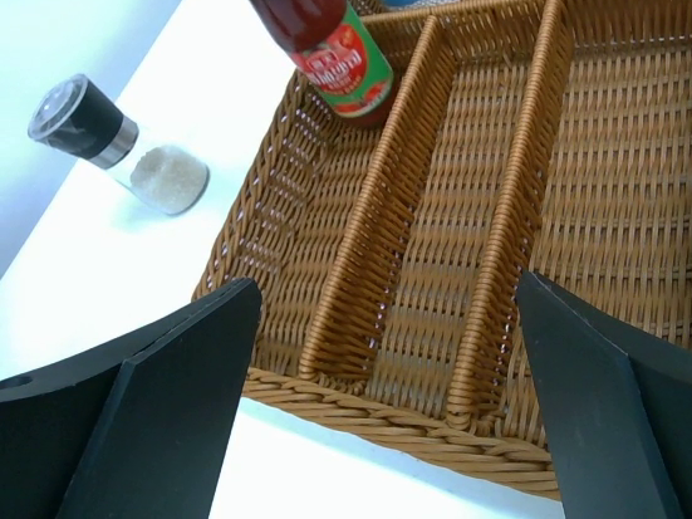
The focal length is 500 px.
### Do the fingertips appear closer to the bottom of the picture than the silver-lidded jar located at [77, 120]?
Yes.

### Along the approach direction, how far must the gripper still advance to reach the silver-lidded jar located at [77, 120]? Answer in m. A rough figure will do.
Around 0.22m forward.

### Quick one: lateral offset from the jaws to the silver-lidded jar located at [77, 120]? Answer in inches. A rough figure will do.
Roughly 10in left.

